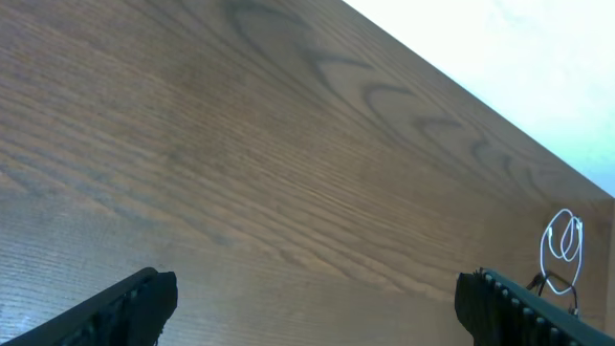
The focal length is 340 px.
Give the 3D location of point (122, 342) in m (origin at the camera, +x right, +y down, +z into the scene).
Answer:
(-0.041, 0.038, 0.077)

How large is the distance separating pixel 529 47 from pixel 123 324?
0.54 meters

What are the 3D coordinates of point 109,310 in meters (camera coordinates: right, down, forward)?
(-0.040, 0.028, 0.071)

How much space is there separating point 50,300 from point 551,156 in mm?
848

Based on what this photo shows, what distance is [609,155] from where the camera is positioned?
2.117ft

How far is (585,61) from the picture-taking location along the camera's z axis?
17.18 inches

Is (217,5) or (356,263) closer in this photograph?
(217,5)

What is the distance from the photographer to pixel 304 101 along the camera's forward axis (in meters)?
0.42

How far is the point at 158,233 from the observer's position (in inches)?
13.27

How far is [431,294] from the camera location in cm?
50.6

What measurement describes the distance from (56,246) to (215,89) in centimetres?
20.6

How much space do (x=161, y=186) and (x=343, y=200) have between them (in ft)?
0.71

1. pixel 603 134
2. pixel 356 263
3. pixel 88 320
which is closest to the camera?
pixel 88 320

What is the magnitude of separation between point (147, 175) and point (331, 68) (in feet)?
0.84

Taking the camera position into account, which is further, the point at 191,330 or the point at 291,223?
the point at 291,223

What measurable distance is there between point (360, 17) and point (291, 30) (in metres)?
0.12

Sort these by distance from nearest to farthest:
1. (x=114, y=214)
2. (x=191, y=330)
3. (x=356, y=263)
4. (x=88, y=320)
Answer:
(x=88, y=320) → (x=114, y=214) → (x=191, y=330) → (x=356, y=263)

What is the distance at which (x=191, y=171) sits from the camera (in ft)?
1.16

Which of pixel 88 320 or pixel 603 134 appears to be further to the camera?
pixel 603 134

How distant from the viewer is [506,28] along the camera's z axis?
424mm

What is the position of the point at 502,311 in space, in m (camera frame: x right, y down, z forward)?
(0.045, 0.032, 0.077)

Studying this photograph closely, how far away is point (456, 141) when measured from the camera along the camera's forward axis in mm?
553

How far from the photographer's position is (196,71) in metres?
0.36
